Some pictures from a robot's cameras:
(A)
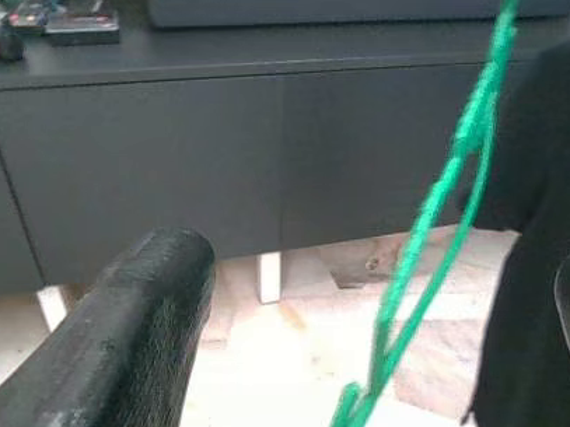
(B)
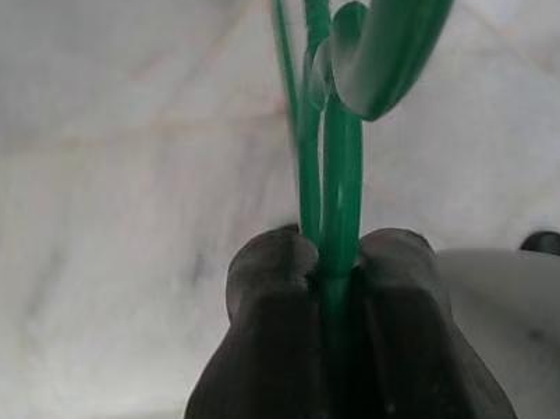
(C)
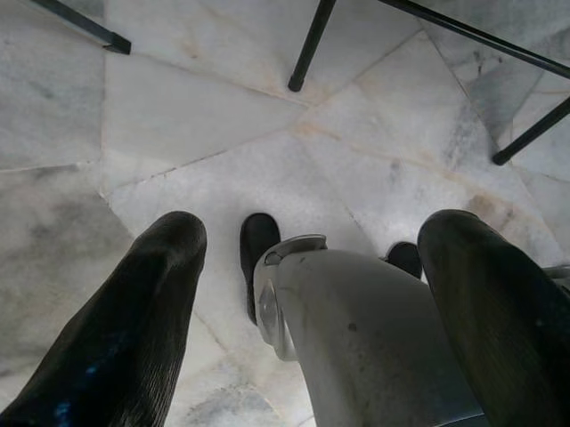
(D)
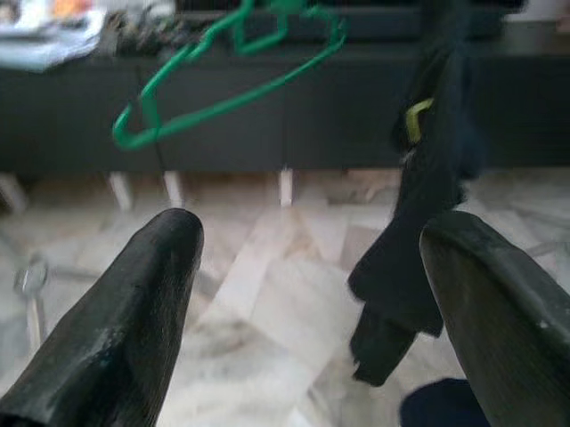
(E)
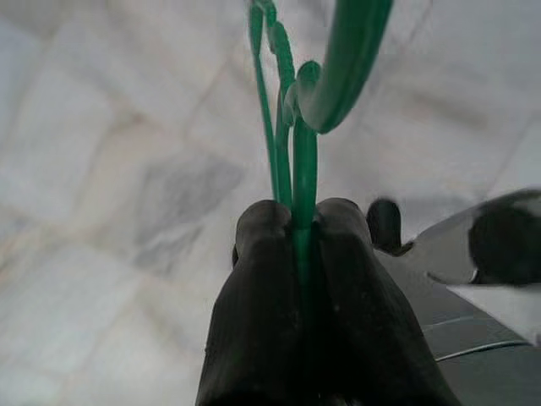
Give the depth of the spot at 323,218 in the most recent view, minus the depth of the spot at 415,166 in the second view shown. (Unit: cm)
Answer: -53.3
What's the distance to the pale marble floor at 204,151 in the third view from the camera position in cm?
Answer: 58.5
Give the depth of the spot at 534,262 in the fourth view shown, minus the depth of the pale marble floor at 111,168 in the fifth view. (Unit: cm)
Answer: -53.1
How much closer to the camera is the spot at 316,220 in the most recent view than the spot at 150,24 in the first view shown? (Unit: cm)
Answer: 79.5
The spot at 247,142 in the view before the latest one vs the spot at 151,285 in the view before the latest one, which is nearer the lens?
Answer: spot at 151,285 in the view before the latest one
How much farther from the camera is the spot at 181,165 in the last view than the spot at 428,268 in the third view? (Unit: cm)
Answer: 52.1
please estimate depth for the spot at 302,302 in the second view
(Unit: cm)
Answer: 7.1
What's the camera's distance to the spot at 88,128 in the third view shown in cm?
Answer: 55.9
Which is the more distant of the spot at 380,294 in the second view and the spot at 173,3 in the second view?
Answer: spot at 173,3 in the second view
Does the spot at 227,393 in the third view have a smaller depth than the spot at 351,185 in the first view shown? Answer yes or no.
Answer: yes
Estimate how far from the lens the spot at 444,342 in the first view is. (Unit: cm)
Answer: 106.5
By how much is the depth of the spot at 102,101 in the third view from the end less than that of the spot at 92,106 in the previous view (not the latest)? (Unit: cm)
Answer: 38.7
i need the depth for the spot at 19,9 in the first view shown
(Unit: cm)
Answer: 88.3
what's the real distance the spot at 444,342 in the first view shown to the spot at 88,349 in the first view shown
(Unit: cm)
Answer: 108.0
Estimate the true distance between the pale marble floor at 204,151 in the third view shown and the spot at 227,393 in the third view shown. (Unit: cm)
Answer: 40.5
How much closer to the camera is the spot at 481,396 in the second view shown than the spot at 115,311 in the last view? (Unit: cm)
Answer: 55.2
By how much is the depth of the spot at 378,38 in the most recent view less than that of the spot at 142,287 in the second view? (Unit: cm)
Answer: 53.6
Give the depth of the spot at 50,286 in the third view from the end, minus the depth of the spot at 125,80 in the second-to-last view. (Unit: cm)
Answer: -34.1
